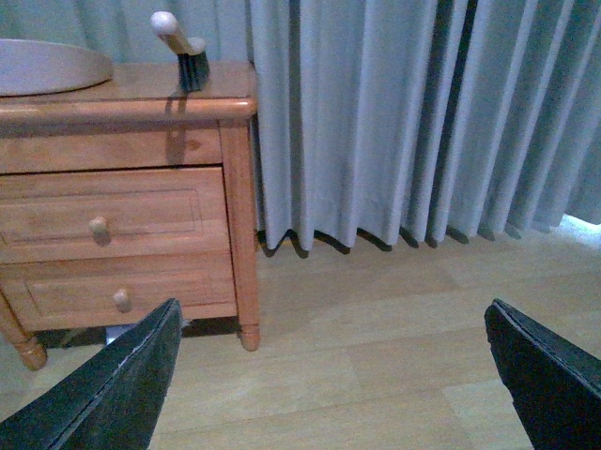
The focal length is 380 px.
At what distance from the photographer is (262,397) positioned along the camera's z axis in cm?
69.1

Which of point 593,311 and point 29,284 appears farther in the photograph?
point 593,311

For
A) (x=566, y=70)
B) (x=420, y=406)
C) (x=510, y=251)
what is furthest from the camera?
(x=510, y=251)

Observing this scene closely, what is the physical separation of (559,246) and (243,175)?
1.045m

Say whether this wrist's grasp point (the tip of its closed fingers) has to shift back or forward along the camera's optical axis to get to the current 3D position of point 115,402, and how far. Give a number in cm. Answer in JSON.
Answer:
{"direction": "back", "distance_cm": 2.9}

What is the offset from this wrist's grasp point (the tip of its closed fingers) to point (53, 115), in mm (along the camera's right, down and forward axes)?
(-321, -167, 370)

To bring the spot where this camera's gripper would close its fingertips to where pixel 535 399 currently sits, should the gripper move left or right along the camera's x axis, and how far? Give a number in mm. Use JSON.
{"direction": "right", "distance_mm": 44}

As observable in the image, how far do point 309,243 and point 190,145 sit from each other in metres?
0.491

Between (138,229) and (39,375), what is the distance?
0.372 metres

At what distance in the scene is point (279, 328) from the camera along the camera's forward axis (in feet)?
2.809

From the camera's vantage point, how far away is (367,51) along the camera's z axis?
799 millimetres

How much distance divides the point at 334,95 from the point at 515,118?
0.430 metres

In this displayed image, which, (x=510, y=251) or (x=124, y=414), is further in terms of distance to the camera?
(x=510, y=251)

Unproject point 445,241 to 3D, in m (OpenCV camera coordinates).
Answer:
(0.447, 0.037, 1.150)

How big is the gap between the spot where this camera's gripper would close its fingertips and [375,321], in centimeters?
82.7

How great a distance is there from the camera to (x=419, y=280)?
100.7cm

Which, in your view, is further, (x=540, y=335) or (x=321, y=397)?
(x=321, y=397)

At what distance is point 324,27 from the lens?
782 millimetres

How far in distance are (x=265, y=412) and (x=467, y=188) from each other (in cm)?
69.9

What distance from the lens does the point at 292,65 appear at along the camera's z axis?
0.804 meters

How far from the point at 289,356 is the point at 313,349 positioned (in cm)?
5.5

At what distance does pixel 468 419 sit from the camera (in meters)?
0.662

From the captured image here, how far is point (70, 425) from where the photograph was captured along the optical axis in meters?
0.061

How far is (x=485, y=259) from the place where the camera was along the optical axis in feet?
3.543

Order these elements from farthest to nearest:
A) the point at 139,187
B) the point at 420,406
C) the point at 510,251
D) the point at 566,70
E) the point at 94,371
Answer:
the point at 510,251 → the point at 566,70 → the point at 420,406 → the point at 139,187 → the point at 94,371

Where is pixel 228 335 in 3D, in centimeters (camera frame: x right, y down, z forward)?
(-15.6, 23.0, 81.3)

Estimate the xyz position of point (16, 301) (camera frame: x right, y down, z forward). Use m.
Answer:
(-0.480, 0.122, 0.626)
